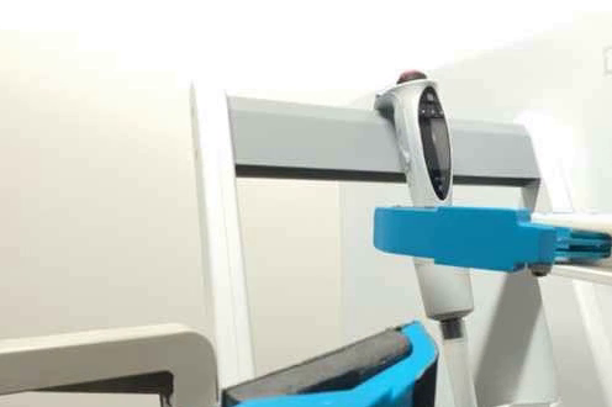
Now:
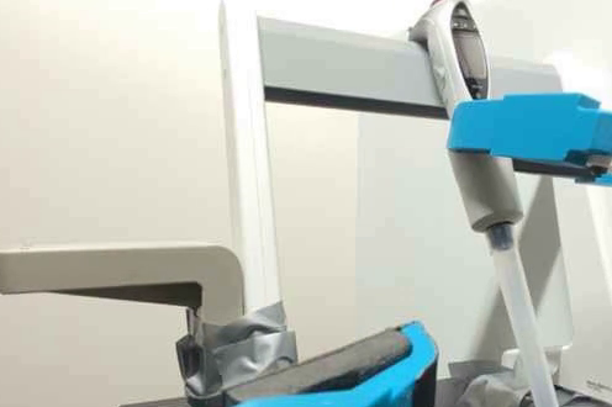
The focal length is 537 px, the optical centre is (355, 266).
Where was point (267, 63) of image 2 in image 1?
[237, 141]
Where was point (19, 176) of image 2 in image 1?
[2, 241]
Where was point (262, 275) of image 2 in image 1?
[235, 358]
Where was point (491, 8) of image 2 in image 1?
[462, 68]
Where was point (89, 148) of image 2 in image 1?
[73, 209]
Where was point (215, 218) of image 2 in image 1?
[201, 273]
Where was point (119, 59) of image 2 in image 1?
[102, 121]
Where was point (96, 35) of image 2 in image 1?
[80, 99]
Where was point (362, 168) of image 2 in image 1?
[344, 222]
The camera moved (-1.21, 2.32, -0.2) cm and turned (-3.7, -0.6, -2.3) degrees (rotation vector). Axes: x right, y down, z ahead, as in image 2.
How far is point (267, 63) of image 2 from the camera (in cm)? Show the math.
Same point in image 1: (237, 141)
Lens distortion: small
With the camera's turn undone = (237, 141) rotated by (3.7, 0.6, 2.3) degrees = (247, 100)
Shift in y = 100 - 63 = 37 px
Pixels from centre = 100 - 266 = -166 px
Depth = (focal length · move down - pixels from centre · move ahead) / shift = (537 · 2.32 - (-166) · (-0.2)) / 37 = (1245.84 - 33.2) / 37 = 1212.64 / 37 = 32.8 cm
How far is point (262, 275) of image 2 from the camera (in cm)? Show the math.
Same point in image 1: (235, 358)
Lens distortion: small
With the camera's turn undone = (235, 358) rotated by (3.7, 0.6, 2.3) degrees = (239, 318)
Shift in y = 318 - 275 = 43 px
Pixels from centre = 318 - 266 = 52 px
Depth = (focal length · move down - pixels from centre · move ahead) / shift = (537 · 2.32 - 52 · (-0.2)) / 43 = (1245.84 - (-10.4)) / 43 = 1256.24 / 43 = 29.2 cm
